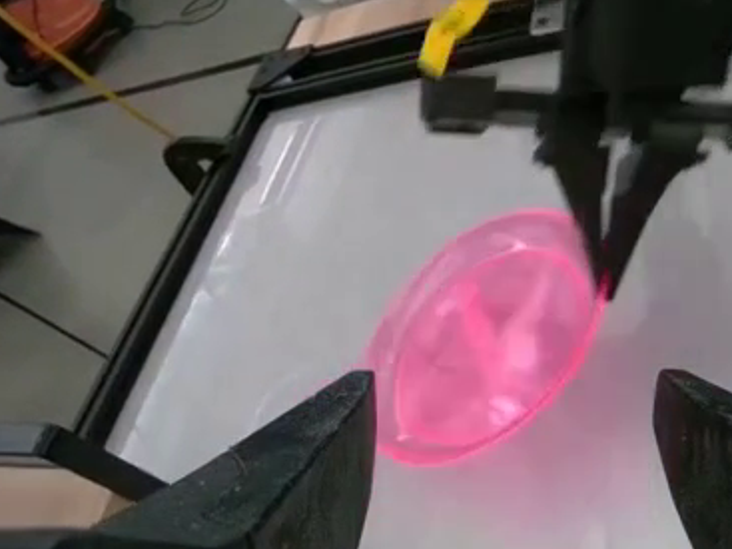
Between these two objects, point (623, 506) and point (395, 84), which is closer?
point (623, 506)

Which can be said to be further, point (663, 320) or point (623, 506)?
point (663, 320)

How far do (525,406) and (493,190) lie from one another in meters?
0.184

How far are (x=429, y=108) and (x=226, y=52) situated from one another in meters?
3.139

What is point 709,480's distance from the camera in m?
0.082

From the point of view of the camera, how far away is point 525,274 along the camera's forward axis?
0.384 metres

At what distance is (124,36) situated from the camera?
3957 millimetres

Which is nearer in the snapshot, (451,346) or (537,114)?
(537,114)

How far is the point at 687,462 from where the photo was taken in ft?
0.291

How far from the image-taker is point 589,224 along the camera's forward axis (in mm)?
284

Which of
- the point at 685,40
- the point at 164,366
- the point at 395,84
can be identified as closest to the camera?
the point at 685,40

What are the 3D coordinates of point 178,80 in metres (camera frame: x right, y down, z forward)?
(-0.871, -0.917, 3.261)

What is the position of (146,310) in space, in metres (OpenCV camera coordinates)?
(-0.169, 0.029, 0.538)

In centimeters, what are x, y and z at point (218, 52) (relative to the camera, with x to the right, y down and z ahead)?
(-68.1, -104.7, 323.1)

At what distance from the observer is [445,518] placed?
0.324 m

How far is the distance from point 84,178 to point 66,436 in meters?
3.093

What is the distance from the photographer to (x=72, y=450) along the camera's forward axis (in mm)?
221

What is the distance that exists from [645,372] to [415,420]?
128mm

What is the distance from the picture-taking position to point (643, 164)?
270 millimetres

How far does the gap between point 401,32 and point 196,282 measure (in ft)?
1.018

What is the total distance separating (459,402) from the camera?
355mm

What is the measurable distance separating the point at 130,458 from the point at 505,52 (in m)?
0.434

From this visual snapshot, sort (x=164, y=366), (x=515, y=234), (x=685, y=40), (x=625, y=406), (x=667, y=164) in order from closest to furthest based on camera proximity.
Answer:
(x=685, y=40) → (x=667, y=164) → (x=625, y=406) → (x=515, y=234) → (x=164, y=366)
